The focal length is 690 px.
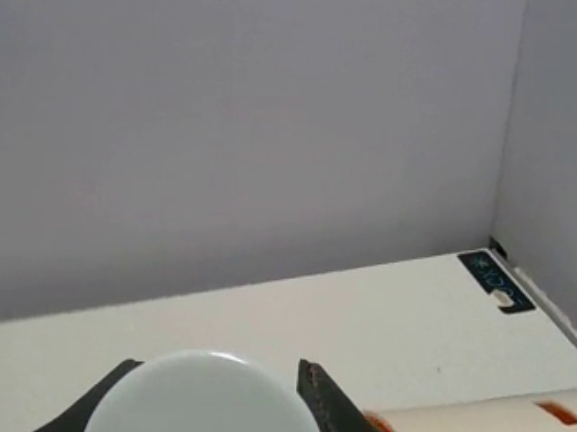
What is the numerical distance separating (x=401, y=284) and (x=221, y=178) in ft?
0.692

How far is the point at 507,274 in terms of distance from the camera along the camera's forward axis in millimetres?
720

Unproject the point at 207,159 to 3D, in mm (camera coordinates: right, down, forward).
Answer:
(-80, -54, 687)

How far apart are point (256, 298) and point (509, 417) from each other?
484 millimetres

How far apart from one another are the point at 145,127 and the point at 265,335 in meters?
0.225

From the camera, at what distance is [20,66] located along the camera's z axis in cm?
60.5

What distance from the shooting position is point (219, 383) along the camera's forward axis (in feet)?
0.263

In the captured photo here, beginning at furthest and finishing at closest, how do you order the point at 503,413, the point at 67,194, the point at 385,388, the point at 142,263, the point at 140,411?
the point at 142,263 > the point at 67,194 > the point at 385,388 > the point at 503,413 > the point at 140,411

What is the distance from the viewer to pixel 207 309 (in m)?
0.675

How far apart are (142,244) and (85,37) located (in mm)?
211

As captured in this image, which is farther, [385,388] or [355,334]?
[355,334]

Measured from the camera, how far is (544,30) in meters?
0.678

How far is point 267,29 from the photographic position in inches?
25.37

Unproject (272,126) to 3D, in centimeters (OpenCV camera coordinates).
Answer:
(-1.6, -8.6, 68.9)

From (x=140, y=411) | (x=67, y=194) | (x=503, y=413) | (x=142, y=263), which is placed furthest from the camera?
(x=142, y=263)

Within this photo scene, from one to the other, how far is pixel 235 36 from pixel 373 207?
23.7 centimetres

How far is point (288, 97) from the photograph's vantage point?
67.9 centimetres

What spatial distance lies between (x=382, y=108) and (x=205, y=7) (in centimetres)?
20.0

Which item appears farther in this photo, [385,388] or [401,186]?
[401,186]

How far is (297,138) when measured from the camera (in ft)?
2.299

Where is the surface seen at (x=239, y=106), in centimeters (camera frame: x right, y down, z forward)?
(-4.8, -10.2, 67.1)

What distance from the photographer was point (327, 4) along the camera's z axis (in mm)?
647

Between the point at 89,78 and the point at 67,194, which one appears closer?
the point at 89,78
